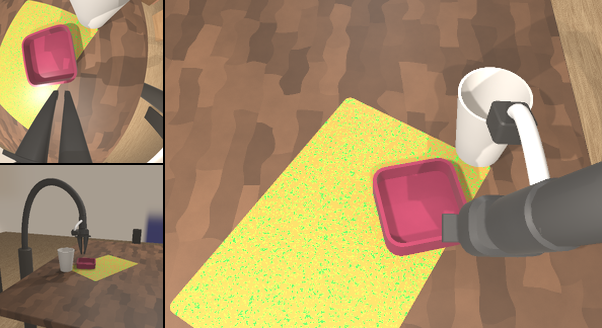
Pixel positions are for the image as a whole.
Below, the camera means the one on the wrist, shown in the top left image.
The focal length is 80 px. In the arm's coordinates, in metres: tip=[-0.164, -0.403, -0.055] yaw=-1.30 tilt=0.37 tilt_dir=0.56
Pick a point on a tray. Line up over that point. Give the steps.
Tray: pixel (49, 56)
Where the gripper would land: (66, 84)
Error right in the image ~ -0.035 m
Error up in the image ~ 0.056 m
Image right, in the arm's axes = (cos(yaw), sin(yaw)) = (cos(-1.30), sin(-1.30)) = (0.267, -0.964)
Image up, in the arm's axes = (-sin(yaw), cos(yaw)) = (0.964, 0.267)
Move = error right * image right + error up * image up = -0.035 * (0.267, -0.964) + 0.056 * (0.964, 0.267) = (0.045, 0.049) m
New position = tip + move = (-0.164, -0.403) + (0.045, 0.049) = (-0.119, -0.354) m
Length of the move = sqrt(0.045**2 + 0.049**2) = 0.067 m
Lined up before moving (within 0.02 m)? 0.067 >= 0.02, so no
